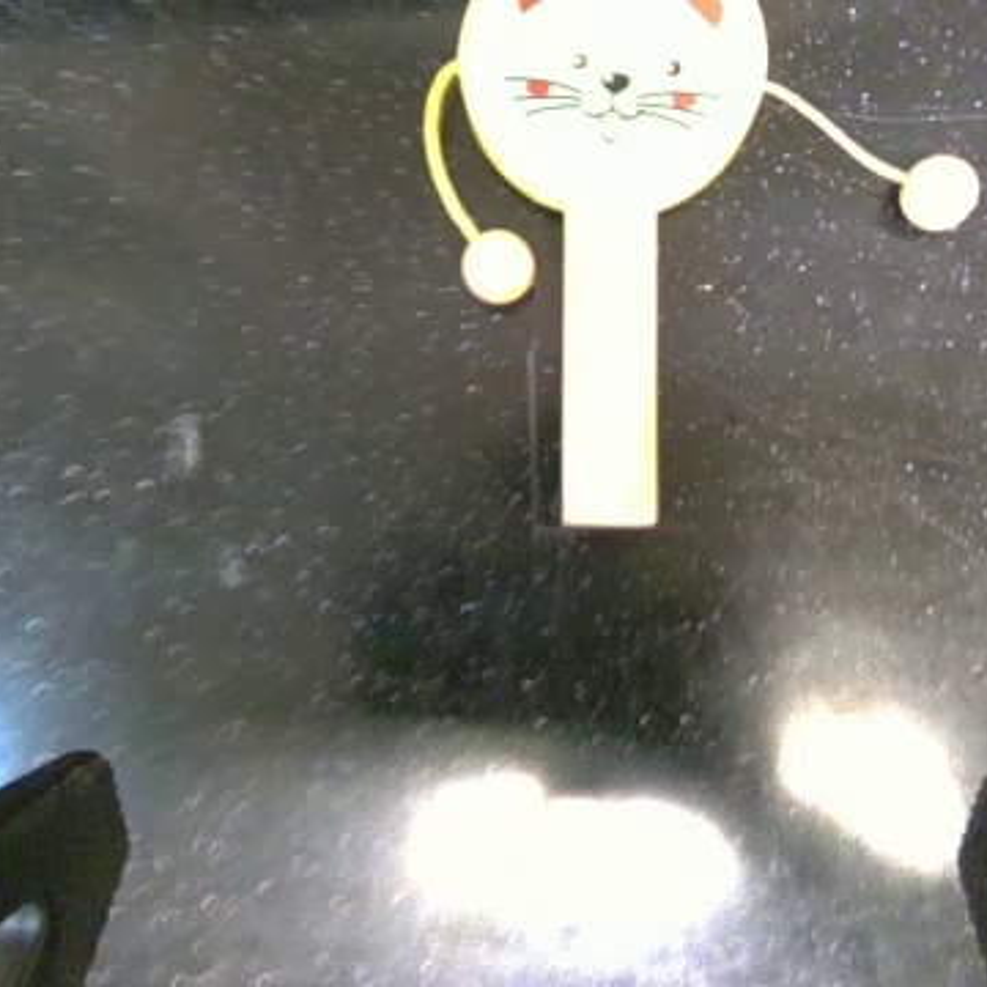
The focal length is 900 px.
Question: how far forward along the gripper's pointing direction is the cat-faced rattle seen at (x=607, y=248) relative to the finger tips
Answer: about 73 mm

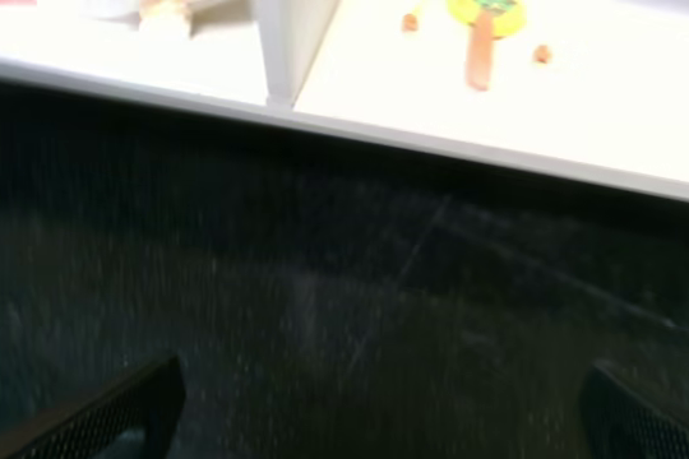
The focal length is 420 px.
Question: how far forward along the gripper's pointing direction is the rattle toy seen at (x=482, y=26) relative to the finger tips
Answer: about 181 mm

